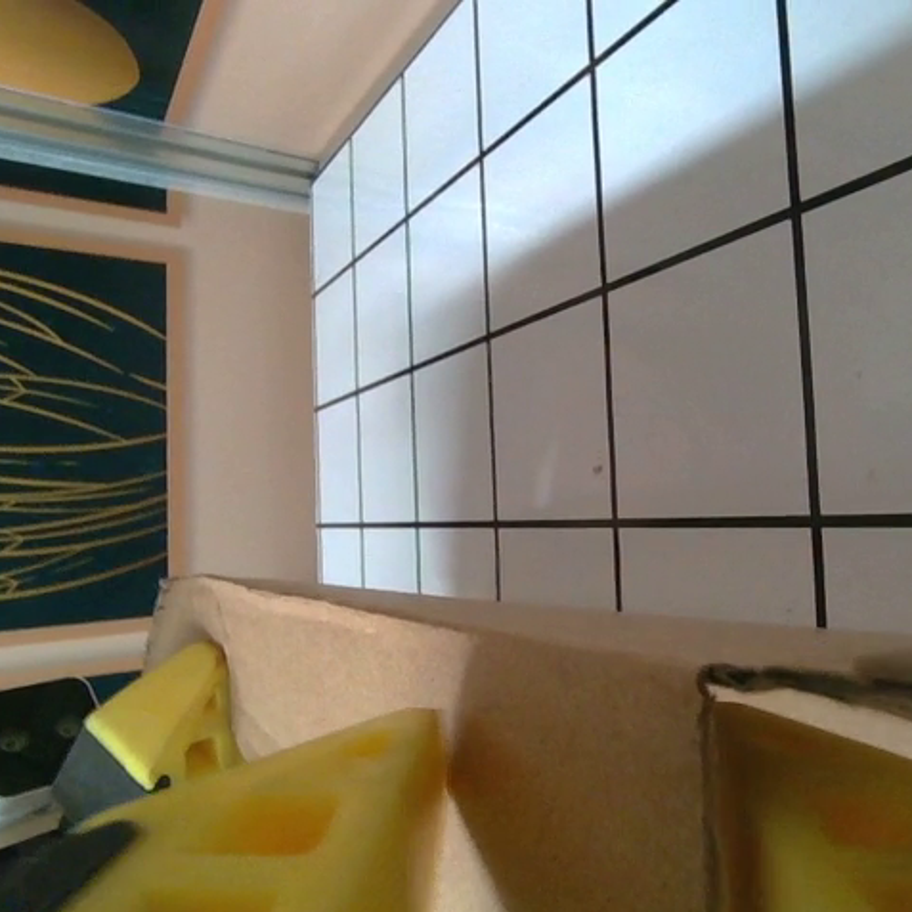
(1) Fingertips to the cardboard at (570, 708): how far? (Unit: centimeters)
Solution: 1.4
